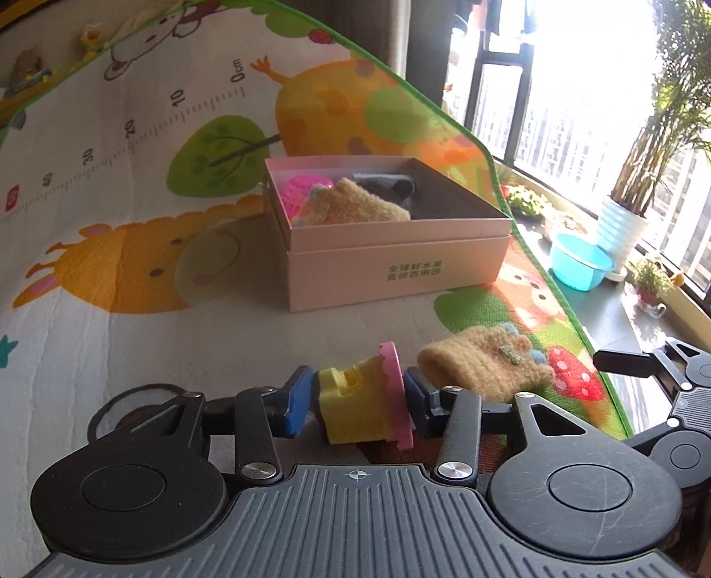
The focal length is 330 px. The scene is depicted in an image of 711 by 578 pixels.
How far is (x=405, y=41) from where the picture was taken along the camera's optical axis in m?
0.651

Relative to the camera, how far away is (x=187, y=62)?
15.76 inches

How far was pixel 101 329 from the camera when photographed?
205 millimetres

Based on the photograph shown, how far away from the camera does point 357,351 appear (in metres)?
0.225

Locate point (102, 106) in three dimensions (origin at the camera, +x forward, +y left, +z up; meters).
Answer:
(0.398, 0.466, 0.341)

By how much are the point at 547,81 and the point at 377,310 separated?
281.2 cm

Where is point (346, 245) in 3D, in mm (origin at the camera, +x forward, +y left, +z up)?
(230, 8, 33)

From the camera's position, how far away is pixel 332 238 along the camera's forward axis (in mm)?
223

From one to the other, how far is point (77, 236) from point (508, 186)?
2.558m

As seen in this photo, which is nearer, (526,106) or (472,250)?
(472,250)

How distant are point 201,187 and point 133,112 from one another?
0.217m

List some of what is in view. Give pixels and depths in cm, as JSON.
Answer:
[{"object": "grey plush", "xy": [391, 187], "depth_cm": 30.0}, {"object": "blue basin", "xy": [577, 262], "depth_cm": 131.7}, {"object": "pink scalloped disc", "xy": [397, 404], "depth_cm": 12.1}, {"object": "pink box", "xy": [391, 271], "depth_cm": 25.5}, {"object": "fuzzy tan mitten", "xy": [484, 364], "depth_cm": 19.5}]

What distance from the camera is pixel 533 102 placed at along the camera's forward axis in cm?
215.3

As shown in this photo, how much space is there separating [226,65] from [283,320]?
44.7 cm

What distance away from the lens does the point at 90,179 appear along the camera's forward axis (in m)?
0.398

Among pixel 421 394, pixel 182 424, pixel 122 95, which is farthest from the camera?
pixel 122 95

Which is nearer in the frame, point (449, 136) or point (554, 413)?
point (554, 413)

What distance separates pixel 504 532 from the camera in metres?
0.043
